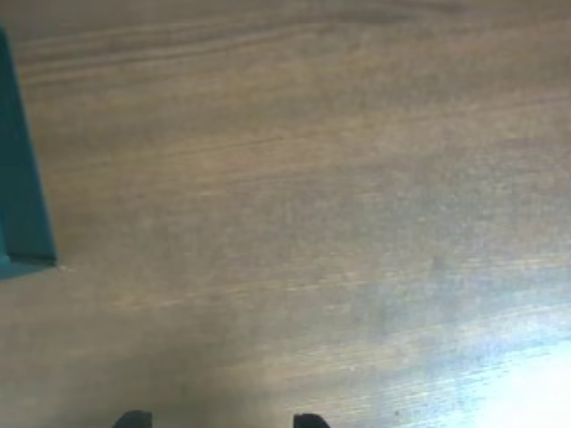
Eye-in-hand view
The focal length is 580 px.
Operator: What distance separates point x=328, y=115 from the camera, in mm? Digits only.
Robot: 429
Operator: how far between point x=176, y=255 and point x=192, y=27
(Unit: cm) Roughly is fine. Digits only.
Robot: 17
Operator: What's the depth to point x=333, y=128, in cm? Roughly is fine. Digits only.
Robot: 43
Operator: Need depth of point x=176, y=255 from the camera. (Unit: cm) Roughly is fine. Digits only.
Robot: 42
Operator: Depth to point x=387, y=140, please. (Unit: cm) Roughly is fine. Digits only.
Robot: 43
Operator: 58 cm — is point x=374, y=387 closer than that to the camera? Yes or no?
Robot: Yes
